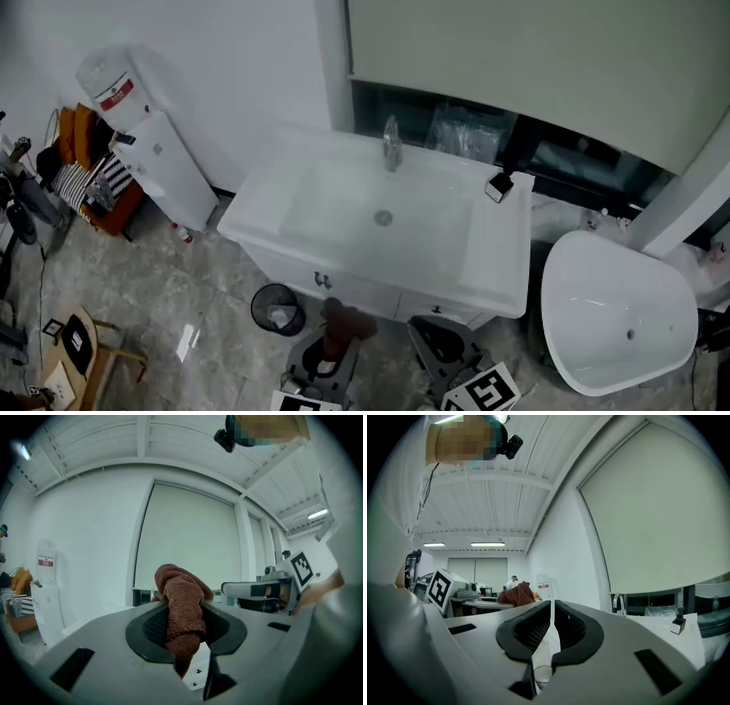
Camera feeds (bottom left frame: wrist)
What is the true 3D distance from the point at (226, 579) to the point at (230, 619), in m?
about 1.292 meters
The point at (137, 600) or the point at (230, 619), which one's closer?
the point at (230, 619)
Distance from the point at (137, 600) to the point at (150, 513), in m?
about 1.114 meters
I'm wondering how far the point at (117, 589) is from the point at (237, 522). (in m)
about 2.038 meters
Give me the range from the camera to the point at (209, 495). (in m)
about 1.282 meters
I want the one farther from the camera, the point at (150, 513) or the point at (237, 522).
the point at (237, 522)
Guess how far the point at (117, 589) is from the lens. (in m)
about 0.648 meters
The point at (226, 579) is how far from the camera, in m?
about 1.169 meters
